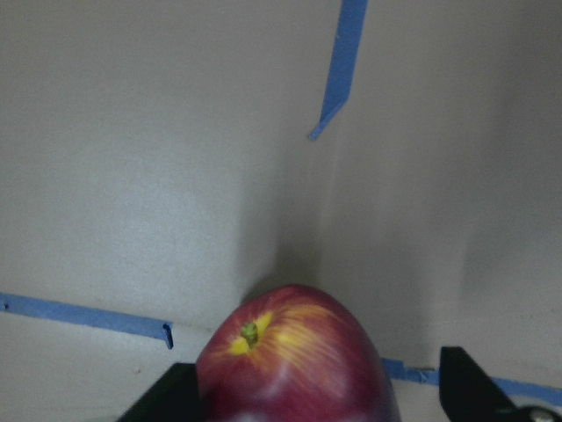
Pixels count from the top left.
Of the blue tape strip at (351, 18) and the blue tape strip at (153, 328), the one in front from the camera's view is the blue tape strip at (351, 18).
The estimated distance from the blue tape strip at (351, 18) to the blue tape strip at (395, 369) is 15.5 centimetres.
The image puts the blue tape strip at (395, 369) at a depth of 19.1 centimetres.
